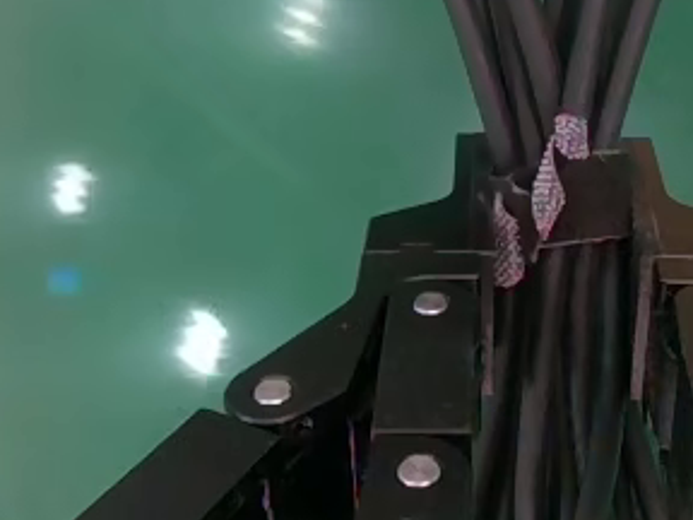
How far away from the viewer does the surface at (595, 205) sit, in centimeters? 14 centimeters.
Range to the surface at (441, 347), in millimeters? It's about 115 millimeters away.
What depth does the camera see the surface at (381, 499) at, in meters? Roughly 0.10 meters.
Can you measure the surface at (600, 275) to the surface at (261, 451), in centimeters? It's about 6 centimeters.
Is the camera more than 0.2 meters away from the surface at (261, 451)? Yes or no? No.
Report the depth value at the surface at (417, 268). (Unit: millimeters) It's 135 millimeters away.
